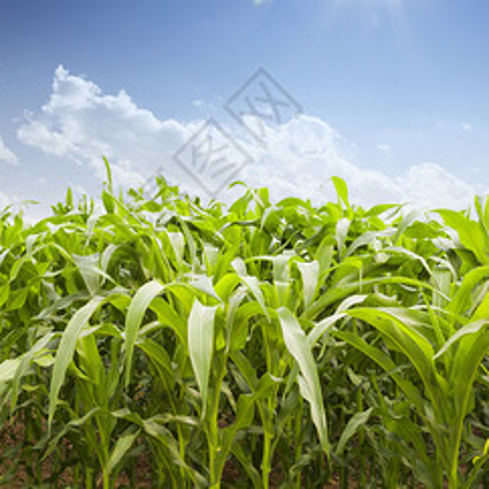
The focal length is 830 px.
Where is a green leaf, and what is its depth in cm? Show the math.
Position in the image: (306, 370)
Edge pixels: (285, 308), (326, 451)
Span in the image = sqrt((326 - 285)**2 + (451 - 308)**2) = 149 px
Actual span ~ 50.6 cm
Depth = focal length * actual span / span in the image = 830 * 50.6 / 149 = 281.9 cm
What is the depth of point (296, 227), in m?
4.925
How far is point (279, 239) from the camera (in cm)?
488.5
